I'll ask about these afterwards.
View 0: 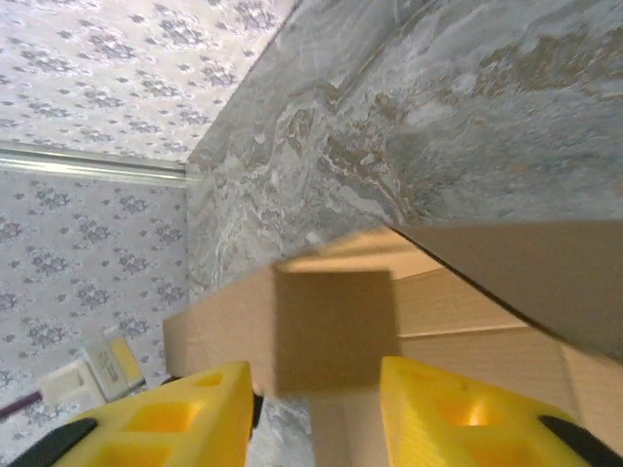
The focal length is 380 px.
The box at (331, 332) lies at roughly 11.0 cm from the camera.
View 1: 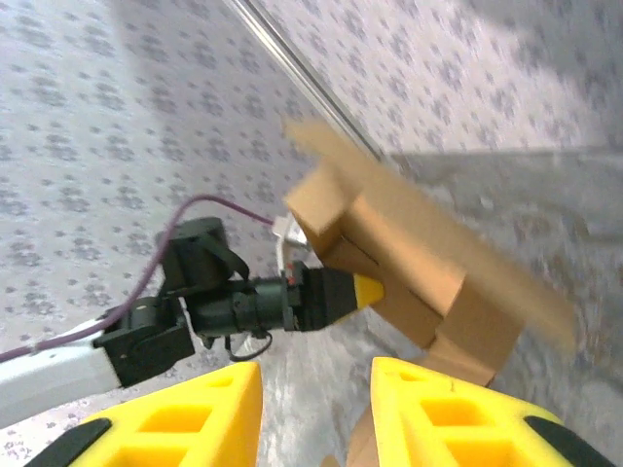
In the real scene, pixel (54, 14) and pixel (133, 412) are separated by 74.3 cm, point to point.
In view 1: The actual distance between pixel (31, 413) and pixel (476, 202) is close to 61.4 cm.
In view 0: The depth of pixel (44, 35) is 41.7 cm.
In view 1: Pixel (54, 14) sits 58.9 cm from the camera.
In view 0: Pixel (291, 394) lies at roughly 10.5 cm from the camera.
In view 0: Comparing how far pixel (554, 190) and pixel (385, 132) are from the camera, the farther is pixel (385, 132).
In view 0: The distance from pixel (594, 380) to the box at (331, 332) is 13.7 cm.
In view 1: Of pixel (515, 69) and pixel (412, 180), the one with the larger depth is pixel (412, 180).
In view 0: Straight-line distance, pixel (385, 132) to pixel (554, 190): 13.2 cm.
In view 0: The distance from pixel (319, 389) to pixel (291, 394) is 0.8 cm.
